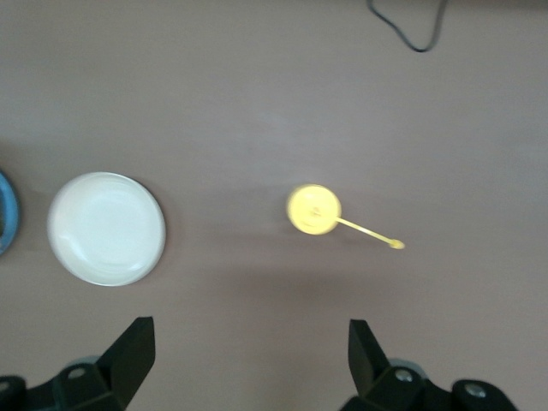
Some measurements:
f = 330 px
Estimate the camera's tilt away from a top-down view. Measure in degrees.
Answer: 5
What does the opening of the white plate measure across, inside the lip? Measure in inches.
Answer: 7.2
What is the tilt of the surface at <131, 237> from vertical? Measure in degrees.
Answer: 89
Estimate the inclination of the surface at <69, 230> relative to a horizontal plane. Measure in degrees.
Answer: 24
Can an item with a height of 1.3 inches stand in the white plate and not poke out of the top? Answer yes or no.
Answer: no
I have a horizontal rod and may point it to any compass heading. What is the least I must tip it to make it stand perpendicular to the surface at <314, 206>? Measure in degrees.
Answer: 87
